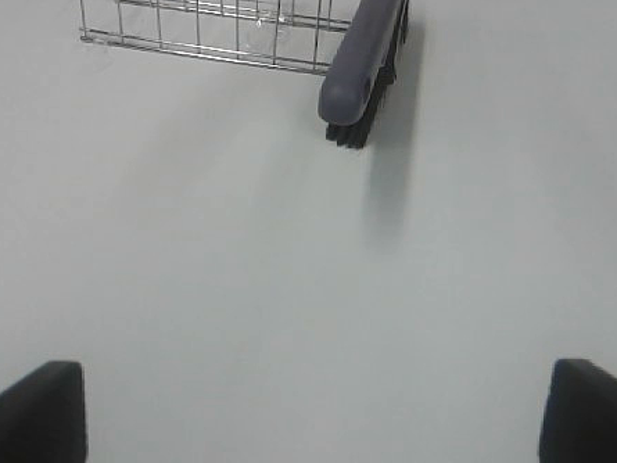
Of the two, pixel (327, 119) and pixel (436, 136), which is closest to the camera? That would be pixel (327, 119).
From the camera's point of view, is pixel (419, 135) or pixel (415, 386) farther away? Pixel (419, 135) is the more distant one.
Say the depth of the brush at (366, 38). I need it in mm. That's 457 millimeters.
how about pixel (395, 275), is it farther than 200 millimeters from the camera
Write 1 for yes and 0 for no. 1
